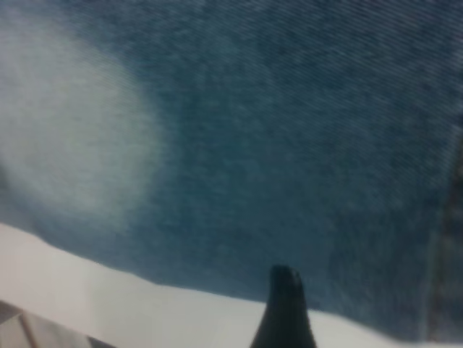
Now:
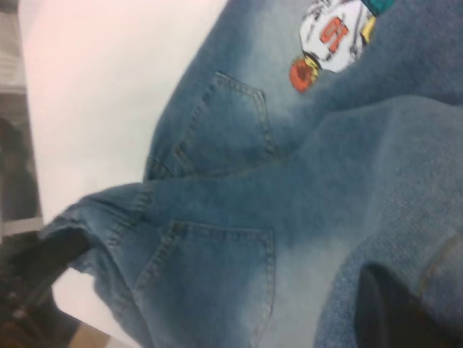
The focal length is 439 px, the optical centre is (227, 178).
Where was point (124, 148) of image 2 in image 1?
out of view
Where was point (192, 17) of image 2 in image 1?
out of view
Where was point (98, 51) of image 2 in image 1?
out of view
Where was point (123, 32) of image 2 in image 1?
out of view
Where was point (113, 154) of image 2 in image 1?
out of view
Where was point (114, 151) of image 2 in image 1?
out of view
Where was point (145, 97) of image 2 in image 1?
out of view
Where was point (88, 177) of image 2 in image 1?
out of view
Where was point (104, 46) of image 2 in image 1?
out of view
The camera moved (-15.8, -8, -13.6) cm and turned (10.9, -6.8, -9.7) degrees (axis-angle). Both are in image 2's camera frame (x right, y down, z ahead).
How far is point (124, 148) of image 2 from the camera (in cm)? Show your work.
In image 1: out of view, so can't triangulate
Depth by eye ≈ 61.3 cm
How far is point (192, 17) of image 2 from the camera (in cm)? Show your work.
In image 1: out of view, so can't triangulate
Depth by eye ≈ 47.9 cm
